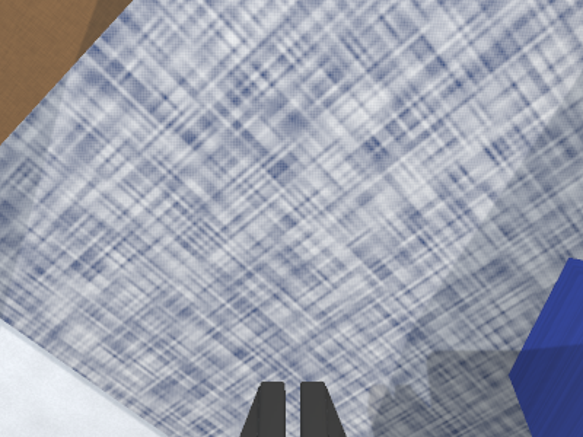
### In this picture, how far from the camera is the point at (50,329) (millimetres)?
203 millimetres

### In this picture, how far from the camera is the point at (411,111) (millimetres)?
167 millimetres

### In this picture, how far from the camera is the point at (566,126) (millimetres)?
169 millimetres

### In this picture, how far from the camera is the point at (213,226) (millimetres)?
184 millimetres

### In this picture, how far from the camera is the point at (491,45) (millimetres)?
159 millimetres

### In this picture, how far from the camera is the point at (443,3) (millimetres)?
155 millimetres

